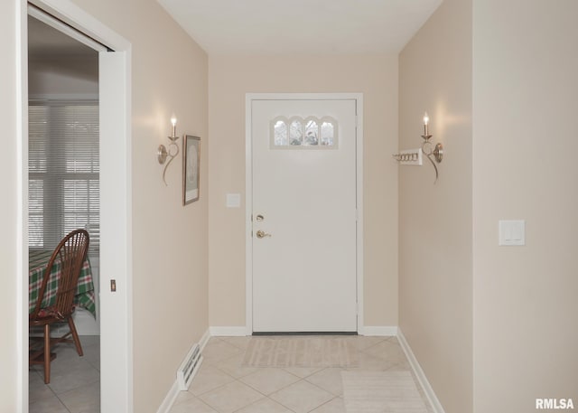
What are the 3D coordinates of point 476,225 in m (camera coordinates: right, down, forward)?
(0.89, 0.09, 2.36)

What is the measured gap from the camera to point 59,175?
14.8ft

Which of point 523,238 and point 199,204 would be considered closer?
point 523,238

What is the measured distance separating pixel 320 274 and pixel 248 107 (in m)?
1.59

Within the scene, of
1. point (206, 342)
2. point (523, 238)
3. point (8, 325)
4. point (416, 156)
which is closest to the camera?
point (8, 325)

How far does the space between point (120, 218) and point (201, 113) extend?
1.90m

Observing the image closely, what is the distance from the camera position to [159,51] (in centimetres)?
291

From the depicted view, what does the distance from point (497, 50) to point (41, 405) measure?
334 cm

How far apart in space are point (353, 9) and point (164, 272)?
200 centimetres

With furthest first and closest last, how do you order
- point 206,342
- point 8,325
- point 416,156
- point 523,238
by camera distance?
point 206,342 > point 416,156 > point 523,238 > point 8,325

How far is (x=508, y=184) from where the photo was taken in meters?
2.36

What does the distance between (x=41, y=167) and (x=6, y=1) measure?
11.1ft

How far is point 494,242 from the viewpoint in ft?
7.77

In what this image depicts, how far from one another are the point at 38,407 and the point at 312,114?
2999 mm

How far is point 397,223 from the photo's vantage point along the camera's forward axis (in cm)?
433

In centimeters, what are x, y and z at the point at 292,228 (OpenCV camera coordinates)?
(3, 19, 437)

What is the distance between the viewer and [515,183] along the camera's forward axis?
2.35m

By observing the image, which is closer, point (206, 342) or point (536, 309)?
point (536, 309)

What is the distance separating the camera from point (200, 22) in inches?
130

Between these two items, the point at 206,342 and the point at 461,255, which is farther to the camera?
the point at 206,342

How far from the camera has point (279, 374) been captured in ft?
11.8

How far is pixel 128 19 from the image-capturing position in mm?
2414

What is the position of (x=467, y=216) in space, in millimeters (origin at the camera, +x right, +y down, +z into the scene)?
(880, 49, 2443)
